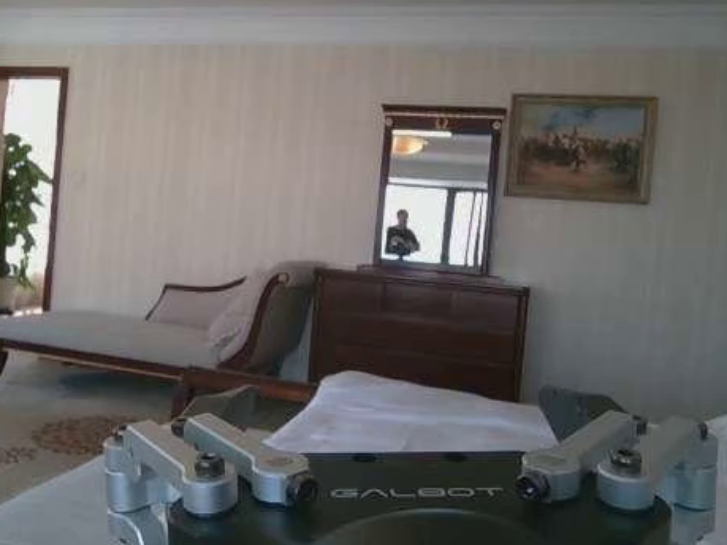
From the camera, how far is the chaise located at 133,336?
about 11.6 ft
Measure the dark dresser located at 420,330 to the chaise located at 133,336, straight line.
about 5.3 ft
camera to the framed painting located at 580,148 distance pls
about 11.6 ft
